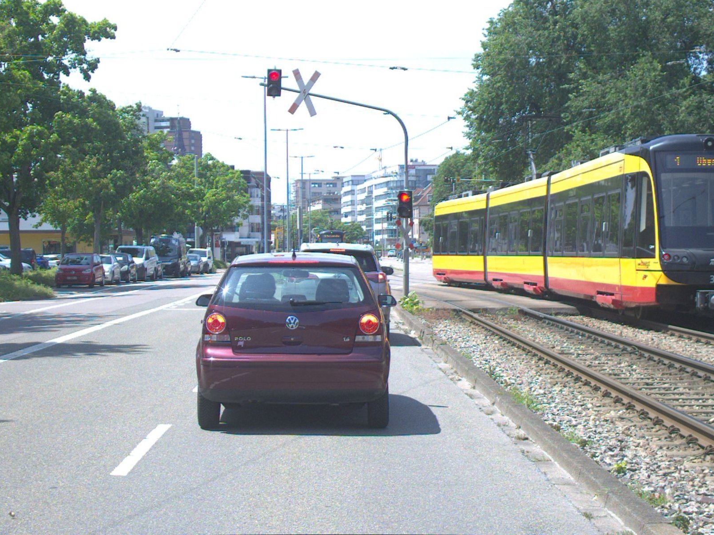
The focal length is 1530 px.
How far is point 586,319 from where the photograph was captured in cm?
3262

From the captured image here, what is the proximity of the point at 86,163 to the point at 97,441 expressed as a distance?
63908 mm

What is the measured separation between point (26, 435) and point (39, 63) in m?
51.7

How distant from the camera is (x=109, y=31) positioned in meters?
63.1

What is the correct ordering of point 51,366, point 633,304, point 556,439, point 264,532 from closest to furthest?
point 264,532 → point 556,439 → point 51,366 → point 633,304

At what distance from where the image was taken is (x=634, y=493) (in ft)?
29.8

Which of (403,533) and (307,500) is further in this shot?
(307,500)

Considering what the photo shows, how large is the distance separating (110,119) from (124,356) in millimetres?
42898

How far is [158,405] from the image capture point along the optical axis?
14.6m

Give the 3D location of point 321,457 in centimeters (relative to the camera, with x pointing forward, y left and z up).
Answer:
(1123, 26, -138)

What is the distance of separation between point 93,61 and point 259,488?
182 ft

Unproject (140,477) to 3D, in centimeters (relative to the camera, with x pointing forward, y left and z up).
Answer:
(1018, 144, -139)

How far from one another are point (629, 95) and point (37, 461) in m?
71.9

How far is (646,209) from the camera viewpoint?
93.3 feet

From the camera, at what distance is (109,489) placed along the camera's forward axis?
31.2ft

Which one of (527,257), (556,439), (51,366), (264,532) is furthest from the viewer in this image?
(527,257)

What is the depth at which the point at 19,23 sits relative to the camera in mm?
53835

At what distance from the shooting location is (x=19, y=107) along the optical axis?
53.2 metres

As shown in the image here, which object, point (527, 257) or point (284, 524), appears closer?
point (284, 524)

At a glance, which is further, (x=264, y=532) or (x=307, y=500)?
(x=307, y=500)

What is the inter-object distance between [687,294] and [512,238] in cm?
2089

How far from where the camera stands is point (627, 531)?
27.5 feet

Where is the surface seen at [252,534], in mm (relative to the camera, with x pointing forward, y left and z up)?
(8078, 552, -1403)
